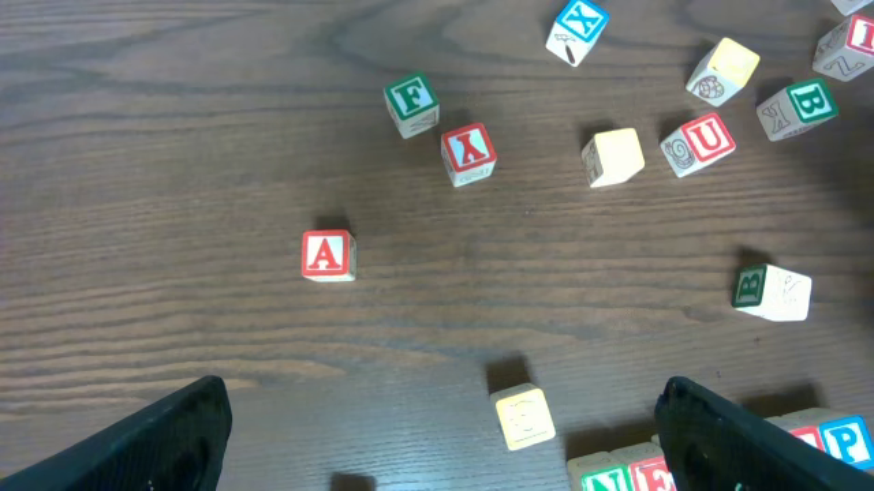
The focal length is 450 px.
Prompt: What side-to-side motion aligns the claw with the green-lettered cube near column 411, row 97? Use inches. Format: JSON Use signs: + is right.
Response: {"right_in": -0.8}

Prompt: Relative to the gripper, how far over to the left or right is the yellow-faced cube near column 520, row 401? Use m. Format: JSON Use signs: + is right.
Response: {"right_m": 0.050}

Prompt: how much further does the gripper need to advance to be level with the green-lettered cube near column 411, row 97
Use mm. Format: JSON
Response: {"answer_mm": 255}

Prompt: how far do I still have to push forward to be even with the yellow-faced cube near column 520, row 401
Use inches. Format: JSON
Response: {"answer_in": 5.2}

